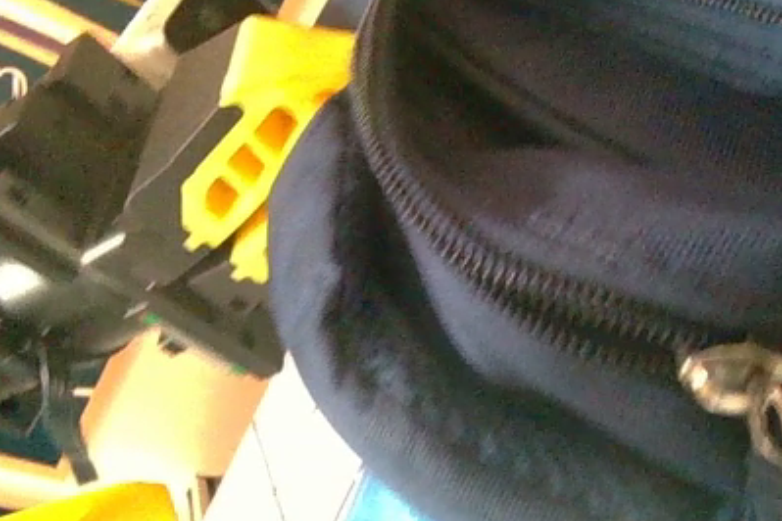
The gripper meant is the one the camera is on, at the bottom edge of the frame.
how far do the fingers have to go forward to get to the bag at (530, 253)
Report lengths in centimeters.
2.8 cm.
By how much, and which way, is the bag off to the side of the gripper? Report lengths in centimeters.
Right 0.4 cm.
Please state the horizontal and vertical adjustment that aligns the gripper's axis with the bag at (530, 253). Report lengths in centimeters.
Right 0.4 cm; up 2.1 cm.
